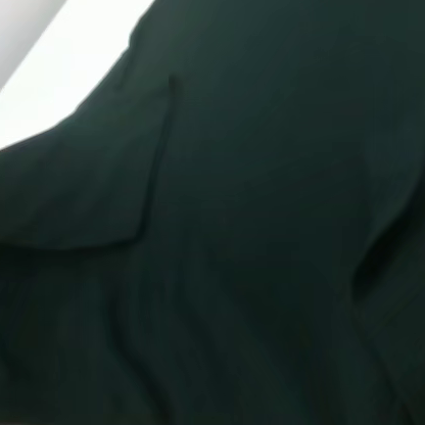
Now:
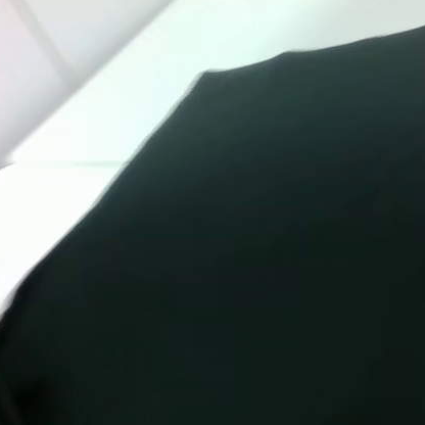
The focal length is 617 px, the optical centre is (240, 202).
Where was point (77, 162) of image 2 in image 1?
out of view
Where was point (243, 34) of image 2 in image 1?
out of view
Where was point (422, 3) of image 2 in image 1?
out of view
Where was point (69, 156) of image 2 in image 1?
out of view
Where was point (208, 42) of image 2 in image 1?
out of view
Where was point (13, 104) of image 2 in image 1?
out of view
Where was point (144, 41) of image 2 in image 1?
out of view
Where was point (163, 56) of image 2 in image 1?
out of view
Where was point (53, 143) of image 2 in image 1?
out of view
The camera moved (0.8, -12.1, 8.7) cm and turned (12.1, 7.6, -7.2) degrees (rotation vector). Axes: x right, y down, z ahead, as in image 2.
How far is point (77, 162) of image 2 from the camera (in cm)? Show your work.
Match in image 1: out of view, so can't triangulate
Depth by eye: about 73.7 cm
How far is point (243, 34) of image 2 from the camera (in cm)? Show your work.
Match in image 1: out of view, so can't triangulate
Depth by eye: about 81.2 cm
